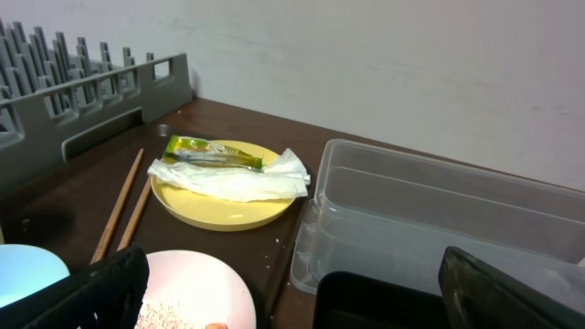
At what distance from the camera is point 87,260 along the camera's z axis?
0.882 feet

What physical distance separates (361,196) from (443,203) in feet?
0.314

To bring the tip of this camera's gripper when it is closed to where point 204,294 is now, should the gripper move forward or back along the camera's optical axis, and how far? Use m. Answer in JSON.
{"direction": "forward", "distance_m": 0.161}

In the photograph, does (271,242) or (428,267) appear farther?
(271,242)

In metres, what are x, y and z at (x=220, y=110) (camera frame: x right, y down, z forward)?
(-0.143, -0.110, 0.614)

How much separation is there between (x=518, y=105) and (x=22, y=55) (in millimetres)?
894

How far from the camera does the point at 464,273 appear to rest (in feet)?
0.268

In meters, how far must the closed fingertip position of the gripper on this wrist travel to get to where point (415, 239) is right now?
0.169

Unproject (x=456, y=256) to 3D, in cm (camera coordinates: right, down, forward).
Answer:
(4.9, 2.7, 8.6)

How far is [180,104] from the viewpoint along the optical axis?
23.56 inches

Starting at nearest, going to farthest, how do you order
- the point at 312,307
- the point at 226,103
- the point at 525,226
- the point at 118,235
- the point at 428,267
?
the point at 428,267
the point at 312,307
the point at 118,235
the point at 525,226
the point at 226,103

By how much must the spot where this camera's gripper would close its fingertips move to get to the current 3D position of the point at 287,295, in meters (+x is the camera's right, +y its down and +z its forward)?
(-0.002, 0.087, 0.177)

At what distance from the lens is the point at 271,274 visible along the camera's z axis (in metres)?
0.289

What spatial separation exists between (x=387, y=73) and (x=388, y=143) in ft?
0.459

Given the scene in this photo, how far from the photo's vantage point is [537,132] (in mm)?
524

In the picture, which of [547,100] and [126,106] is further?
[547,100]

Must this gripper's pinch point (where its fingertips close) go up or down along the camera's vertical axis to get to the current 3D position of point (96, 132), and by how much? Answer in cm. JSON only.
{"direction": "up", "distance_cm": 7.8}

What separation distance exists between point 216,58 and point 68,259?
0.454m

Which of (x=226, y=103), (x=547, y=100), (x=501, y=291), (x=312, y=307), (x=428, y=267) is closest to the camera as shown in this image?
(x=501, y=291)

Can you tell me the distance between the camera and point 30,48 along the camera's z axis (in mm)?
586

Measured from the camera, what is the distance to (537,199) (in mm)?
322

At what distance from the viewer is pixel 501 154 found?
0.558 metres

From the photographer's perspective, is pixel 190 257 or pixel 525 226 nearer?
pixel 190 257

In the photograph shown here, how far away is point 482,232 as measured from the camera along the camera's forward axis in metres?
0.358

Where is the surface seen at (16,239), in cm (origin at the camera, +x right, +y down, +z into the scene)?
(-25.6, 7.2, 27.6)

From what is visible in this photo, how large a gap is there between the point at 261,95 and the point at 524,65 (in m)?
0.464

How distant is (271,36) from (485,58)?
1.220ft
